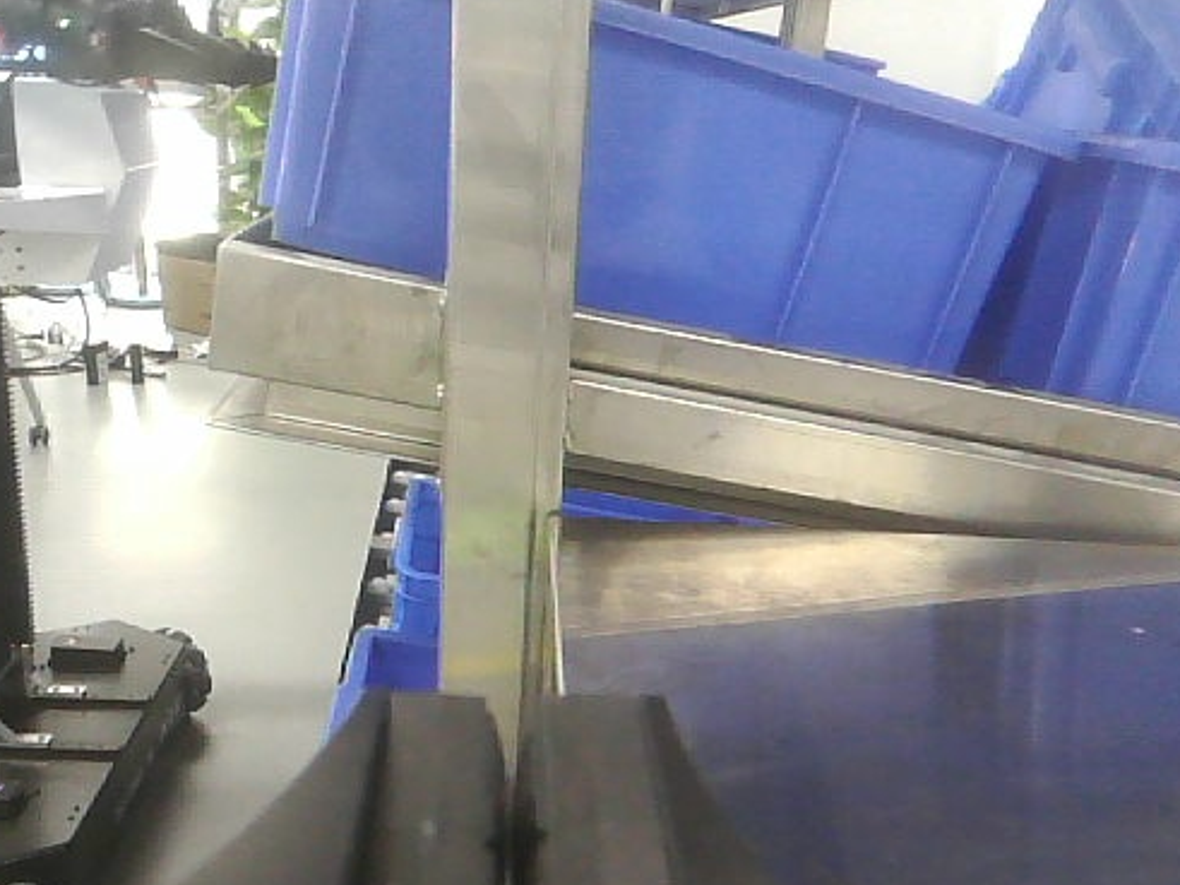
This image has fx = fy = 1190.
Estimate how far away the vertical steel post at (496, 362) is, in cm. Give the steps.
True size ~ 6.0 cm
Endpoints: (444, 362), (567, 364)
Apparent size = sqrt((567 - 444)**2 + (364 - 362)**2) = 123 px
Depth = focal length * true size / apparent size = 1190 * 6.0 / 123 = 58.0 cm
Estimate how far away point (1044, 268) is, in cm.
73.0
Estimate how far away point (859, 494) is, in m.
0.63
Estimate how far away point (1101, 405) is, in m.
0.67
